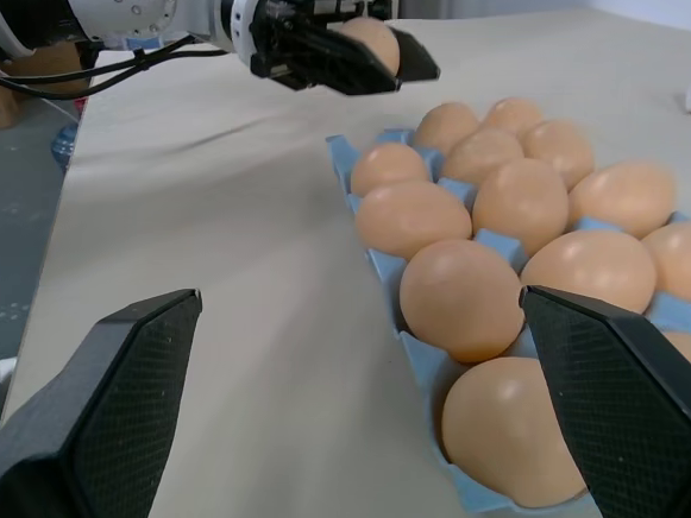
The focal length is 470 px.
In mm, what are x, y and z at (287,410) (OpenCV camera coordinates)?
(-22, 58, 179)

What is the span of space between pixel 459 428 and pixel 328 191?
20.6cm

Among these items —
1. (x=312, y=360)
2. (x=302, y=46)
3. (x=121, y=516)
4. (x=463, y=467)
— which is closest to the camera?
(x=121, y=516)

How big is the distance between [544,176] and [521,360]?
110 millimetres

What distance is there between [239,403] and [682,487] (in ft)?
0.501

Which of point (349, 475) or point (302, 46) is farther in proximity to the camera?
point (302, 46)

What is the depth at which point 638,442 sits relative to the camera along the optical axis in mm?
65

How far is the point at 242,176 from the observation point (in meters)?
0.344

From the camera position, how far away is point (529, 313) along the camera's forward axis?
0.336ft

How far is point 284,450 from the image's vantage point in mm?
166

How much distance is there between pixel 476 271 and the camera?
17.1 centimetres

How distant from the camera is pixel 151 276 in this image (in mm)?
252

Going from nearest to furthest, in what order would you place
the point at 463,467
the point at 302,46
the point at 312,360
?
the point at 463,467
the point at 312,360
the point at 302,46

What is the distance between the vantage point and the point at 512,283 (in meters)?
0.172

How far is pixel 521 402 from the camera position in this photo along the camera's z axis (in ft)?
0.441

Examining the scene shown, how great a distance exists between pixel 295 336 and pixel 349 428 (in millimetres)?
54

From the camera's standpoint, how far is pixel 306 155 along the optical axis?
1.206 ft

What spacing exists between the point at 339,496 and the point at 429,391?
0.147 ft

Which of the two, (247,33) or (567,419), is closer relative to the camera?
(567,419)

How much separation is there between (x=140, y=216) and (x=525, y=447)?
0.260 metres

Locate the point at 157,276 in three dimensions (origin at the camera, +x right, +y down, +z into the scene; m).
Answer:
(-0.102, 0.009, 0.252)

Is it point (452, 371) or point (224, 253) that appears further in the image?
point (224, 253)

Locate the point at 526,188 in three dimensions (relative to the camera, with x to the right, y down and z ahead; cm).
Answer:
(8.4, -3.3, 21.9)
